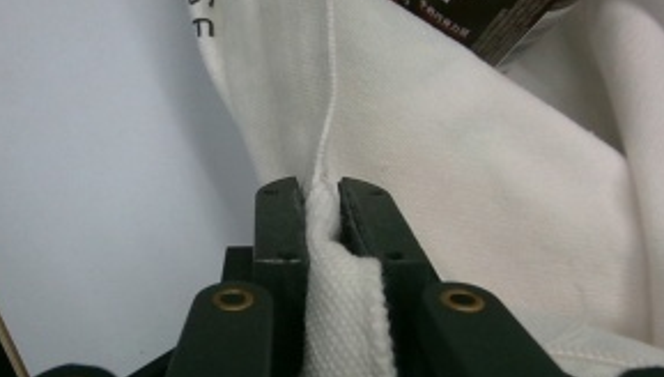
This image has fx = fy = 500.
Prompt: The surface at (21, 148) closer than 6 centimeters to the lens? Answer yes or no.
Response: No.

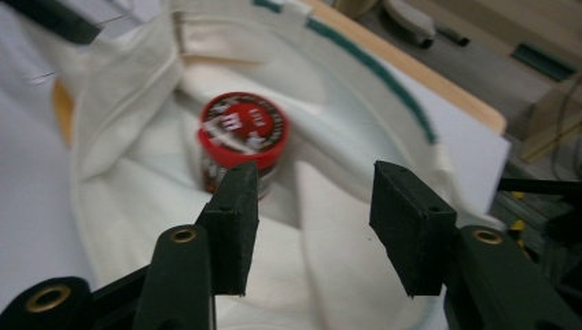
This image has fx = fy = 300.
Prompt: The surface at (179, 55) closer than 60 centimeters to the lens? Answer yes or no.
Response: Yes.

